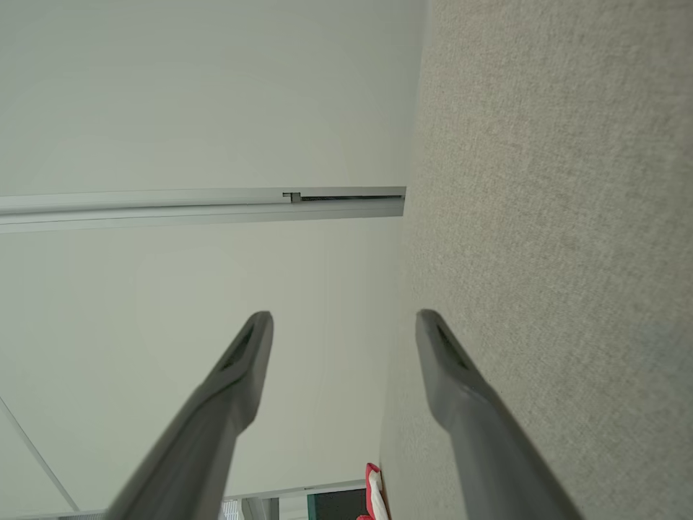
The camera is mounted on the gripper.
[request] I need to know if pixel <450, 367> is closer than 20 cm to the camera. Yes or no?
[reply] yes
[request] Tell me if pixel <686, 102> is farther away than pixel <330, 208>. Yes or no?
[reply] no
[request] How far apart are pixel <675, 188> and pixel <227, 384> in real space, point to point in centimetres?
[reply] 12.8 cm
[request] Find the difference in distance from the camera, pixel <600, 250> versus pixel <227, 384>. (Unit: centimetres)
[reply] 4.6 cm
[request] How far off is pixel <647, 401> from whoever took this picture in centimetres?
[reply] 10.3 cm
